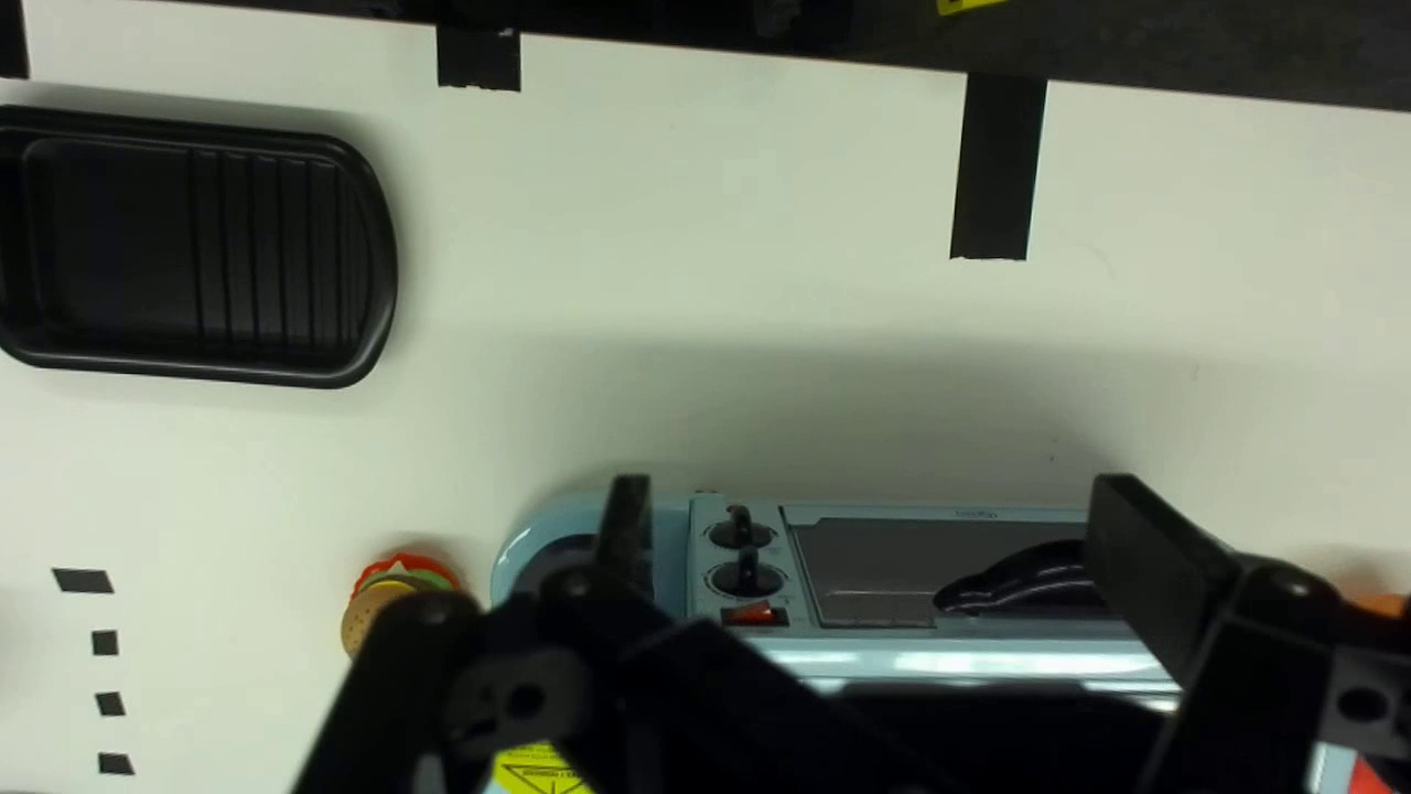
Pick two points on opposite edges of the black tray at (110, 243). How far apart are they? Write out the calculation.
Actual span ≈ 15.2 cm
Edge pixels: (185, 376), (204, 124)
Span in pixels = √((204 − 185)² + (376 − 124)²) = 253 px
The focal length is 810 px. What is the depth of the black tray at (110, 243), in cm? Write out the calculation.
Distance = focal length × actual span / span in pixels = 810 × 15.2 / 253 = 48.7 cm
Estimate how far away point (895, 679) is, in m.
0.37
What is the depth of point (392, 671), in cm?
9.7
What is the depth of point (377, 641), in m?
0.10
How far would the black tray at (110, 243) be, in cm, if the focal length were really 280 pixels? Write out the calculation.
Distance = focal length × actual span / span in pixels = 280 × 15.2 / 253 = 16.8 cm
